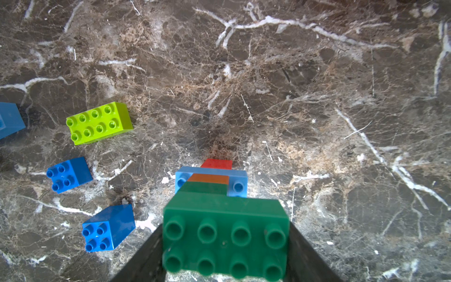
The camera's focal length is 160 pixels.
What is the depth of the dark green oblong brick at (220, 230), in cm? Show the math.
Real size ≈ 6.1 cm
Edges: (162, 225), (288, 236)
Apparent size = sqrt((288 - 162)^2 + (236 - 225)^2) = 126 px
Distance = focal length * real size / apparent size = 160 * 6.1 / 126 = 7.7 cm
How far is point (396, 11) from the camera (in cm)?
17.2
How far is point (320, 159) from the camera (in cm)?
19.0
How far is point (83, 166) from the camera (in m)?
0.20
